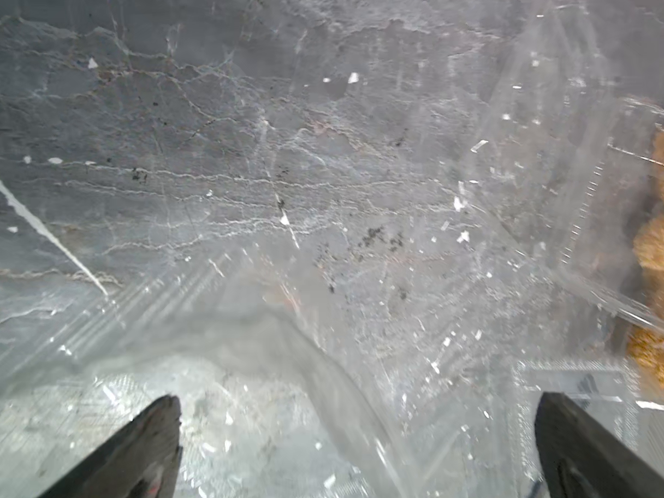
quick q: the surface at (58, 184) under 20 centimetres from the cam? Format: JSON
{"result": true}
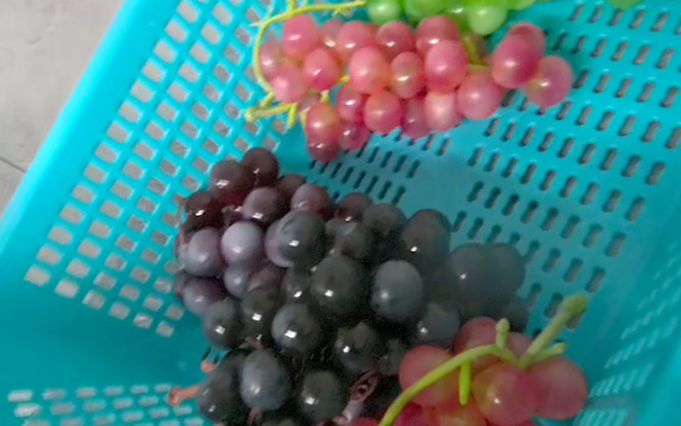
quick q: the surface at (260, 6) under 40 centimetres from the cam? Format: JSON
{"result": true}
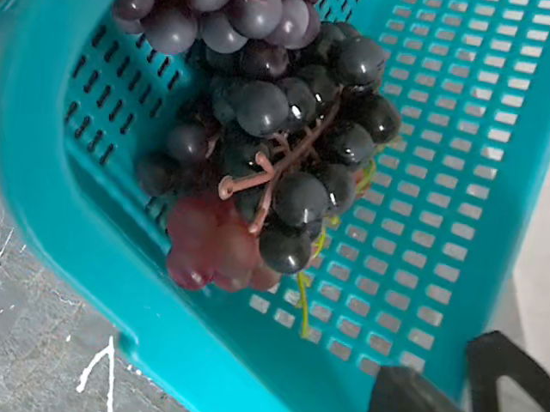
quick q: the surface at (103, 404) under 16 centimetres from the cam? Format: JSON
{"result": false}
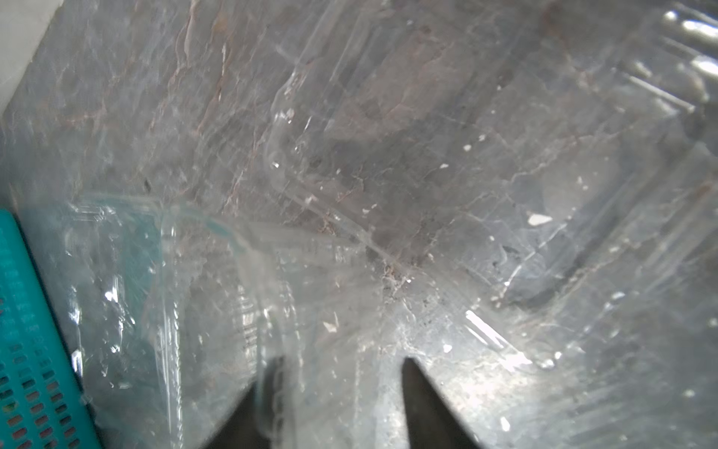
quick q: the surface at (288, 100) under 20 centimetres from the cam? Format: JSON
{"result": true}
